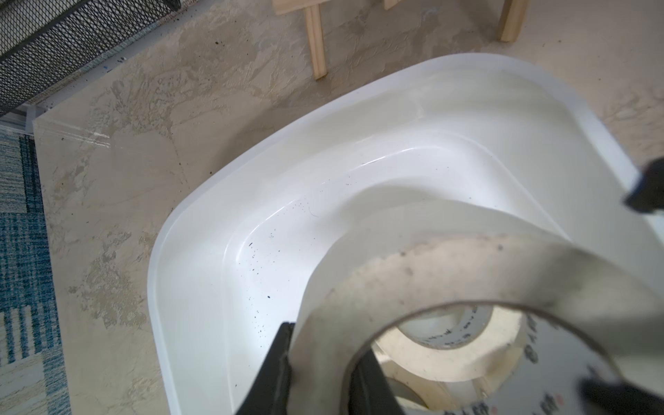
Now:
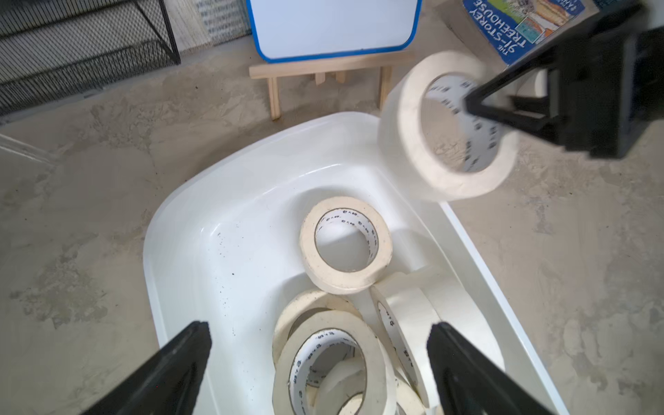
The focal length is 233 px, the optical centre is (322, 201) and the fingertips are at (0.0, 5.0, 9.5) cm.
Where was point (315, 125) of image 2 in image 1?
[380, 89]
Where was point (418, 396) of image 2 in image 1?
out of view
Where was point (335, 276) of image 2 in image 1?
[414, 354]
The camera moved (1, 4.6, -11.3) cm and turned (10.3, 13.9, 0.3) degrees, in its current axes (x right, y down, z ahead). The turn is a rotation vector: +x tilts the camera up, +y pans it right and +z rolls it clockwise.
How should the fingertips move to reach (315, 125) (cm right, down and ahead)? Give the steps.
Match in image 1: (380, 89)
Lens distortion: small
With the camera's turn undone = (380, 89) rotated by (-10.3, -13.9, -0.3) degrees = (320, 139)
Parallax in y = 139 - 125 = 14 px
Pixels from centre = 139 - 201 = -62 px
Depth = (focal length * move down - pixels from centre * move ahead) / parallax = (233 * 4.6 - (-62) * (-11.3)) / 14 = (1071.8 - 700.6) / 14 = 371.2 / 14 = 26.5 cm
Right of the camera: about -0.7 cm
Down from the camera: about -8.2 cm
From the fingertips = (right, down, depth) - fingertips = (-0.7, -8.2, 26.5) - (0.0, 5.0, 9.5) = (-0.7, -13.2, 17.0) cm
Would the fingertips close on that exact spot? no
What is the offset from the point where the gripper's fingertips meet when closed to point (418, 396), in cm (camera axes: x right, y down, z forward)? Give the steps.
Match in image 1: out of view, so can't triangulate
Depth: about 22.9 cm
Right of the camera: about 9.5 cm
Down from the camera: about 18.0 cm
From the fingertips = (right, down, depth) - fingertips = (9.5, 18.0, 22.9) - (0.0, 5.0, 9.5) = (9.5, 13.0, 13.4) cm
Would the fingertips close on that exact spot? no
